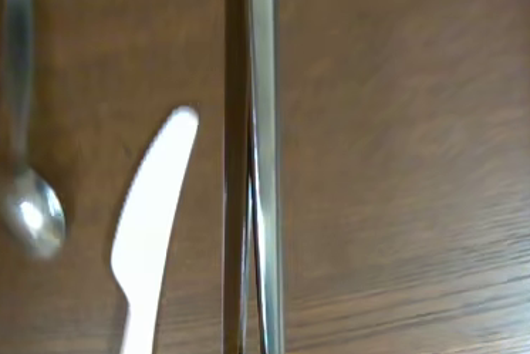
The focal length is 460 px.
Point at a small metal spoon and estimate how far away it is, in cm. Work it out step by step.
Pixel: (31, 209)
Endpoints: (4, 9), (36, 256)
Size in pixels = √((36 - 4)² + (256 - 9)²) = 249 px
True size ≈ 9.7 cm
Distance from the camera = focal length × true size / size in pixels = 460 × 9.7 / 249 = 17.9 cm
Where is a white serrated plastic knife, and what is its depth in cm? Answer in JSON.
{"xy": [151, 201], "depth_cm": 19.1}
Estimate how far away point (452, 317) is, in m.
0.21
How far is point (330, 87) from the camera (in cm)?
18.5
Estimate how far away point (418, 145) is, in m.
0.19
